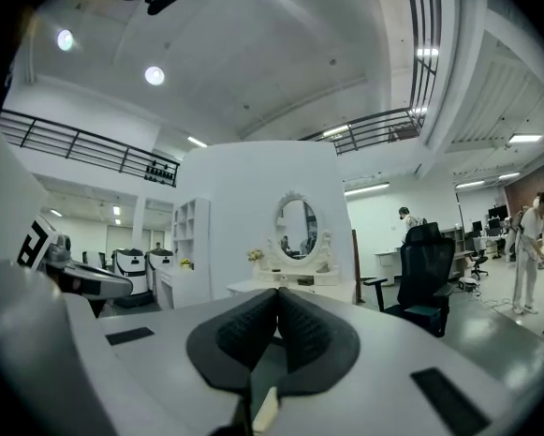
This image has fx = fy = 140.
Check which of point x=324, y=138 and point x=293, y=219 is farther from the camera.
Answer: Between point x=324, y=138 and point x=293, y=219, the object deeper in the scene is point x=324, y=138.
Say whether point x=228, y=176 is located less than 110 centimetres from the camera that shot this.
Answer: no
Estimate how far point x=239, y=89 lies from point x=366, y=261 in the physical scene.
Answer: Going straight from point x=366, y=261 to point x=239, y=89 covers 621 centimetres.
I'm trying to figure out if point x=366, y=261 or point x=372, y=125 is closer to the camera. Which?
Answer: Between point x=366, y=261 and point x=372, y=125, the one closer to the camera is point x=372, y=125.
Estimate the camera's range to point x=239, y=89.
Answer: The distance from the camera to point x=239, y=89 is 356 centimetres.
